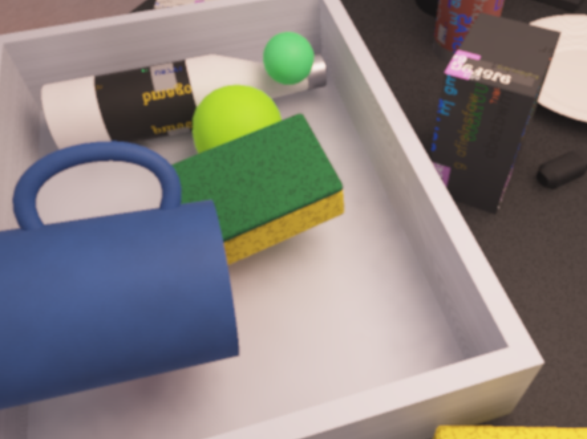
### What's the depth of the ball at pixel (288,59) in this frame?
A: 1.548 m
B: 0.836 m
C: 0.452 m
D: 2.867 m
C

### From the surface at (206,344), how far is the ball at pixel (288,59)?
A: 0.595 m
B: 0.265 m
C: 0.397 m
D: 0.177 m
B

### How far from the camera would you say the box at pixel (489,106) is?
A: 0.363 m
B: 0.224 m
C: 0.588 m
A

### Which is the closer of the two, the surface at (347,263) or the surface at (206,344)?
A: the surface at (347,263)
B: the surface at (206,344)
B

### Guess how far the surface at (88,275) is from the lens.
A: 0.154 m
B: 0.254 m
C: 0.094 m
B

### What's the depth to the surface at (534,437)?
A: 0.290 m
B: 0.634 m
A

### How far does the surface at (442,210) lie from the point of view of this shot?
A: 0.127 m
B: 0.345 m
C: 0.568 m
D: 0.209 m
B

### What distance is the surface at (388,304) from the camera at?
A: 0.826 m
B: 0.387 m
B

